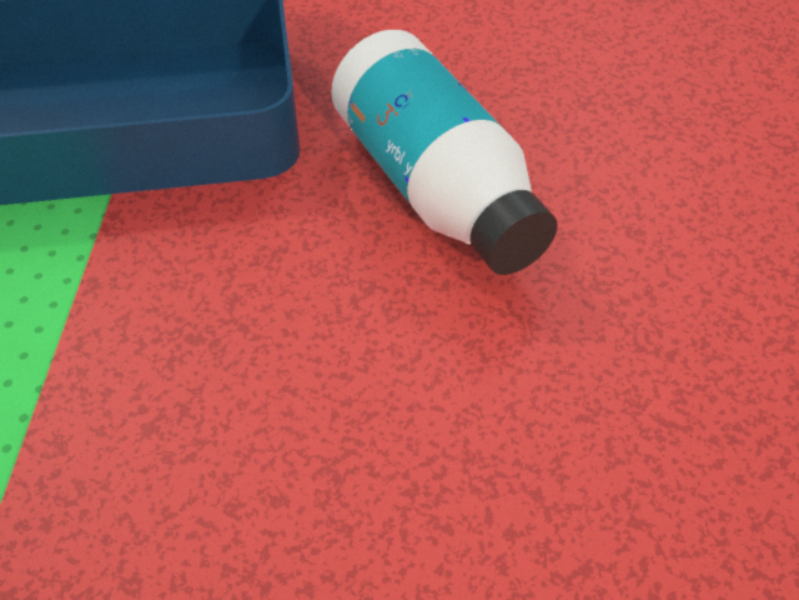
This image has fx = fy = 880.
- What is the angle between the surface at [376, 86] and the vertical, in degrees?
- 51 degrees
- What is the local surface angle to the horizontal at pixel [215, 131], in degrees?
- 90 degrees
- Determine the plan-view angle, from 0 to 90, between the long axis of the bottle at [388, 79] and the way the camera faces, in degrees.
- 29 degrees
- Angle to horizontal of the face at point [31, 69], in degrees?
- 0 degrees
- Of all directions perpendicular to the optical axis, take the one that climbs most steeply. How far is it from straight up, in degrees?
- 51 degrees
